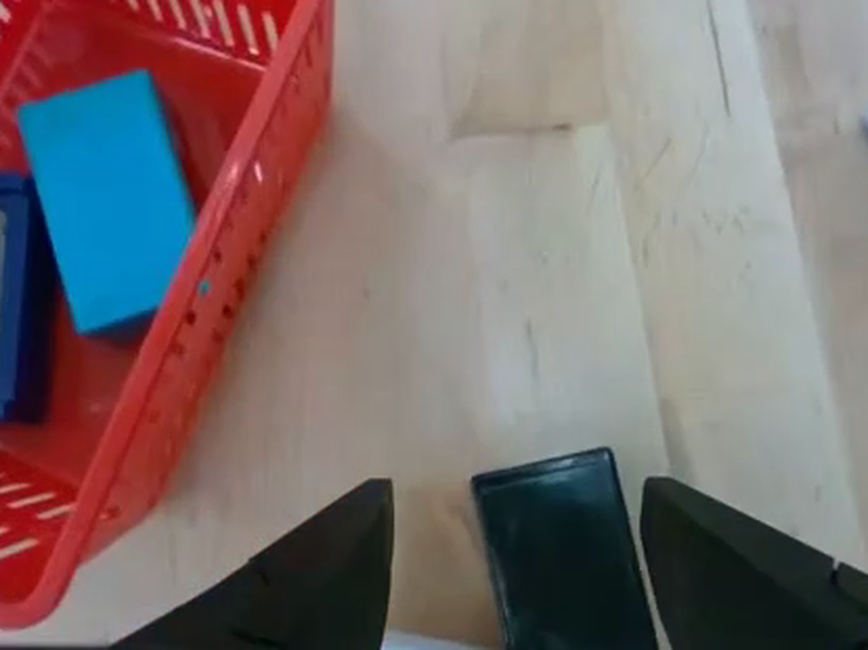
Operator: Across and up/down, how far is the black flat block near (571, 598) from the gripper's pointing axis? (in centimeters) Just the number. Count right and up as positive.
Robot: (1.4, -4.0)
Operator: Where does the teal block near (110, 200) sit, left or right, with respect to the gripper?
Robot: left
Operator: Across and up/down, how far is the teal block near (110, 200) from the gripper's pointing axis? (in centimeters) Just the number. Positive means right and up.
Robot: (-9.5, 4.1)
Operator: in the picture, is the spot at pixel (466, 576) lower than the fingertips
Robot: yes
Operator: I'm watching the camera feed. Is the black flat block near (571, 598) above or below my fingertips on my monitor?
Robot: below
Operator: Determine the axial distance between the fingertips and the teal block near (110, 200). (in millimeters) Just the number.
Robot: 70
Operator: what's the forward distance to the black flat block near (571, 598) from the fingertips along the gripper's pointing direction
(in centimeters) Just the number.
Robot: 2.8
